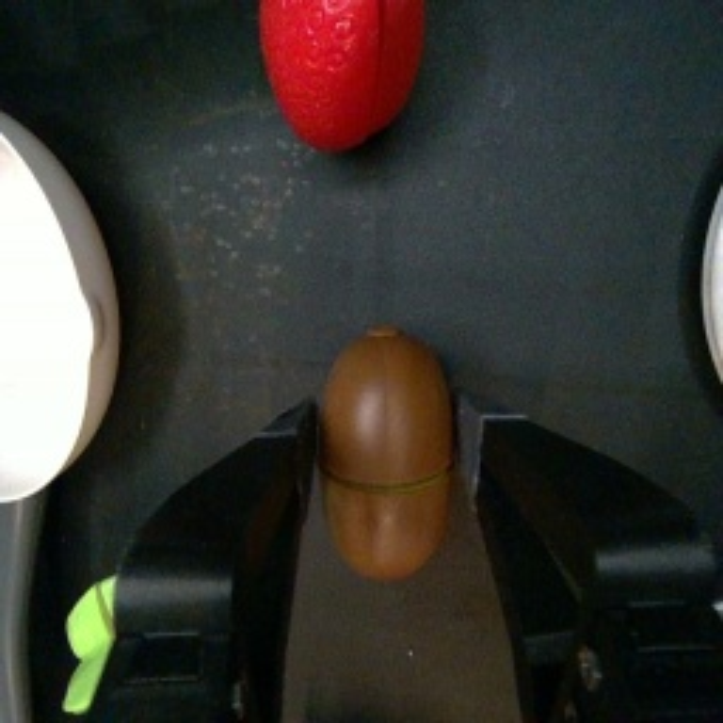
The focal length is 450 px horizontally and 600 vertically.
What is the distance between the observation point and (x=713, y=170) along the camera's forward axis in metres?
0.127

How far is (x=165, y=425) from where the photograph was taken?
0.597ft

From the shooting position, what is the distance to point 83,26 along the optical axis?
166 mm

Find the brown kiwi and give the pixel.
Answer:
(385, 453)

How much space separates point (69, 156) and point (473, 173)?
0.156 metres

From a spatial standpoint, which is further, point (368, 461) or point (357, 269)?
point (357, 269)

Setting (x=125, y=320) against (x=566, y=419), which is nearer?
(x=566, y=419)

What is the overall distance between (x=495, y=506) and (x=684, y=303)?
0.077m

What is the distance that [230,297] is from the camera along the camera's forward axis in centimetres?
16.7

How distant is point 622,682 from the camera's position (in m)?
0.065

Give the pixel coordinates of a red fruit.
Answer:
(345,63)

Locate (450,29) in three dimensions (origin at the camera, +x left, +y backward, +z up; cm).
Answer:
(-2.8, -13.7, 7.8)

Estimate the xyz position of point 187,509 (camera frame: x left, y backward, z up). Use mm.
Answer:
(33, -83, -21)

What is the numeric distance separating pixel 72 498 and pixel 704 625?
227 millimetres

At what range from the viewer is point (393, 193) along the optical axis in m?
0.148

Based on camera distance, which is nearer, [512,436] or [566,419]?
[512,436]

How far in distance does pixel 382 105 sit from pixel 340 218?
43 millimetres

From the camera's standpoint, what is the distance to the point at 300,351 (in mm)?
164

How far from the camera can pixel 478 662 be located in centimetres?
16.8
